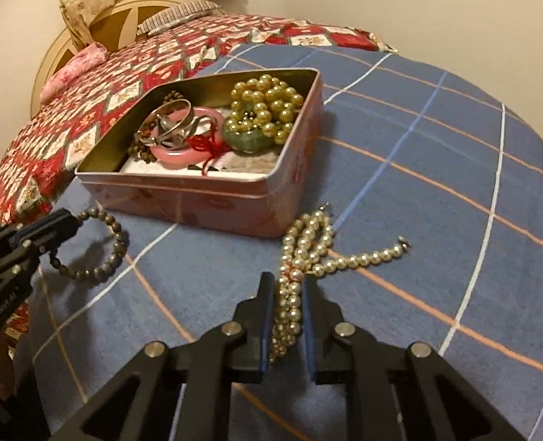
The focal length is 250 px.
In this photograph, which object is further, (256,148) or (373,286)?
(256,148)

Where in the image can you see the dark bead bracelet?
(101, 263)

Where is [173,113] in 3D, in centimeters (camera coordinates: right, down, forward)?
(-10.6, -11.3, 23.5)

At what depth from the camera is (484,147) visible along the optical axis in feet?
0.53

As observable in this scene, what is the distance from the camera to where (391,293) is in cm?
11.8

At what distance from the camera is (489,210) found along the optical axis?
0.422 feet

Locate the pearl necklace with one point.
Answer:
(307,244)

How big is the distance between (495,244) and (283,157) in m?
0.15

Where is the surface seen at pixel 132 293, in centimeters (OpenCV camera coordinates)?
(-9.4, 4.9, 14.5)

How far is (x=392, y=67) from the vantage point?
26.5 centimetres

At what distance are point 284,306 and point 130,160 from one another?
0.23 metres

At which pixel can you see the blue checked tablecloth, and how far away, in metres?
(436, 206), 0.142 metres

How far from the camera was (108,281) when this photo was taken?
0.504 ft

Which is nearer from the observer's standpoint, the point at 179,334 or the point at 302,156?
the point at 179,334

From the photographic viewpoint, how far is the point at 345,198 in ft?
0.53

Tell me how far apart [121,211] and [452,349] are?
259mm

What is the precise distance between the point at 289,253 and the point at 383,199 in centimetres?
7.3

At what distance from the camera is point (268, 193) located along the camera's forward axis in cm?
12.3

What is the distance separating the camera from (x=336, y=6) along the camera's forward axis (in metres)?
1.23

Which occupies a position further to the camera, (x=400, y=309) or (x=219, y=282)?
(x=219, y=282)
